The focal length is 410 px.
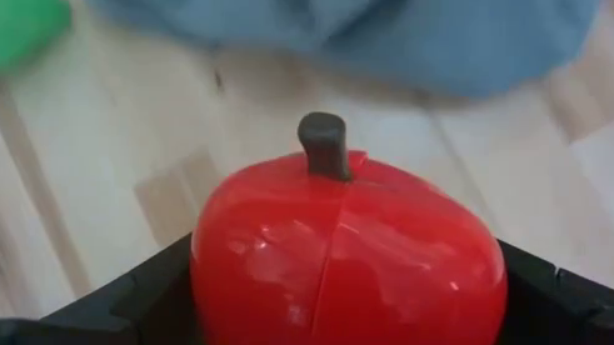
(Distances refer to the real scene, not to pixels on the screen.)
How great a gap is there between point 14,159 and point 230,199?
6.36 inches

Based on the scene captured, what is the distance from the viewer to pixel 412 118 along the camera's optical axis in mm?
176

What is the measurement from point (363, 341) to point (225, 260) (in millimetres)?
23

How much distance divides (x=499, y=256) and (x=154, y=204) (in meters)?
0.145

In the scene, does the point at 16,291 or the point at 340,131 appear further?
the point at 16,291

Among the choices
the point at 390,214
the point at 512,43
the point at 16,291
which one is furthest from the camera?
the point at 16,291

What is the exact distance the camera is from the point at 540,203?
0.571ft

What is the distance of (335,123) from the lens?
0.066m

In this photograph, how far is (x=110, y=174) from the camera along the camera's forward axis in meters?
0.176

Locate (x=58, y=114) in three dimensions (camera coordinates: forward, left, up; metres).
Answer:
(0.178, 0.113, 0.026)

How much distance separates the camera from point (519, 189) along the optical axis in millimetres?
174

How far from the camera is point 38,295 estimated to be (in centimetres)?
17.3

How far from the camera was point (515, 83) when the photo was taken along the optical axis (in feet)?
0.526

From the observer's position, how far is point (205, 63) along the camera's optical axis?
0.179m

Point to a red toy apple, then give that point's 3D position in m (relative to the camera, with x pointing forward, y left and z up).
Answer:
(345, 276), at (0.057, -0.005, -0.014)

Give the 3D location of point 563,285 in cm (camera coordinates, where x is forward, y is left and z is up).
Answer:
(6.9, -4.2, -1.9)

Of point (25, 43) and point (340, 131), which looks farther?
point (25, 43)

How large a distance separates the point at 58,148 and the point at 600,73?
240 millimetres
